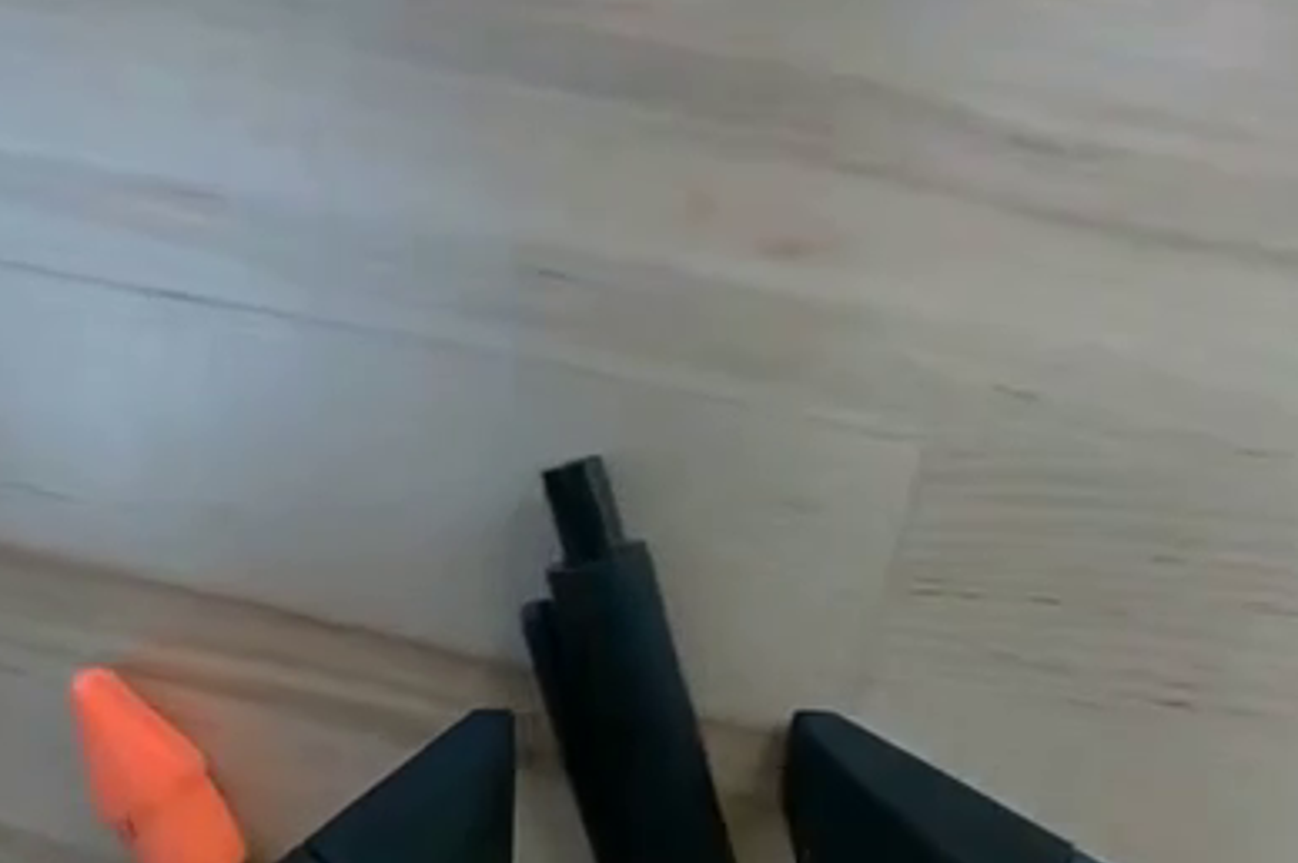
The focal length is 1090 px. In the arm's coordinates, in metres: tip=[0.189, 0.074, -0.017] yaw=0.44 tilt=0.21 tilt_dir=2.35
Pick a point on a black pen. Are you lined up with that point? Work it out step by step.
Black pen: at (633, 771)
Where the gripper would land: (673, 767)
Error right in the picture ≈ -0.005 m
Error up in the picture ≈ 0.001 m
Picture right, in the arm's axes = (cos(yaw), sin(yaw)) = (cos(0.44), sin(0.44)) = (0.905, 0.426)
Picture up, in the arm's axes = (-sin(yaw), cos(yaw)) = (-0.426, 0.905)
Move = error right × picture right + error up × picture up = -0.005 × (0.905, 0.426) + 0.001 × (-0.426, 0.905) = (-0.005, -0.001) m
Target = tip + move = (0.189, 0.074) + (-0.005, -0.001) = (0.184, 0.073) m
Distance to move = √((-0.005)² + (-0.001)²) = 0.005 m
Lined up (within 0.02 m)? 0.005 < 0.02, so yes
